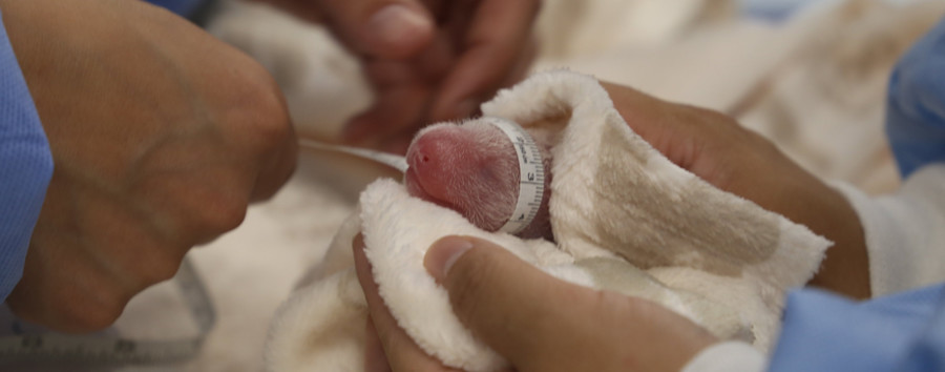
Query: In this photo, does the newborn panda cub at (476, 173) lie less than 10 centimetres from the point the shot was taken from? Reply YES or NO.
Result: NO
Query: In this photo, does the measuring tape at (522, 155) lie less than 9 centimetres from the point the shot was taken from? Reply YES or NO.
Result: NO
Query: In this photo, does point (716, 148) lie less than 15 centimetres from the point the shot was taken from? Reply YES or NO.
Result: NO
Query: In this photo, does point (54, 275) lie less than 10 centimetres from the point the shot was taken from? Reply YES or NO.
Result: NO
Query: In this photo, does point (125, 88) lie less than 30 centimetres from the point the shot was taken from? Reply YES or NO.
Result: YES
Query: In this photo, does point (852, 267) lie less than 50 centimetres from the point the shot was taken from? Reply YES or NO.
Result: YES
